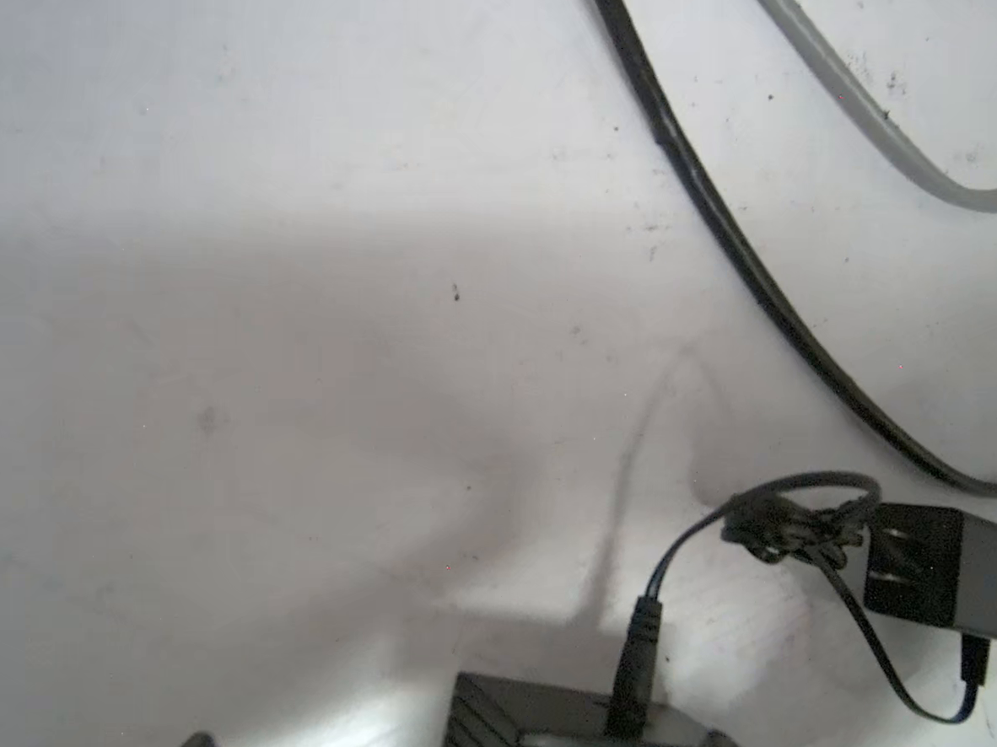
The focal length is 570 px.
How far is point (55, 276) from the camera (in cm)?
10.2
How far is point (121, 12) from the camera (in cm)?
10.8
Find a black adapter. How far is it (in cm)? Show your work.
Location: (955, 570)
Opposite edges: (944, 627), (961, 511)
Size in pixels = sqrt((961 - 944)^2 + (627 - 511)^2) = 117 px
True size: about 3.3 cm
Depth = focal length * true size / size in pixels = 570 * 3.3 / 117 = 16.1 cm
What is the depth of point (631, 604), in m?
0.15
